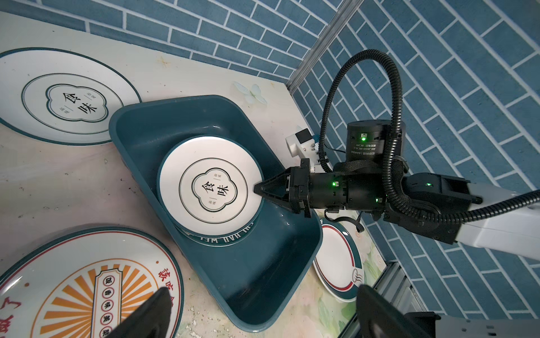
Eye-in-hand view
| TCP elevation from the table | 9 inches |
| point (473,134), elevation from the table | 12 inches |
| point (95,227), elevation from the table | 0 inches |
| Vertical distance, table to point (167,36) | 1 inch |
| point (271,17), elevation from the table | 6 inches |
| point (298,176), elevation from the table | 6 inches |
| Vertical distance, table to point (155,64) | 0 inches |
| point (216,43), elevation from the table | 2 inches |
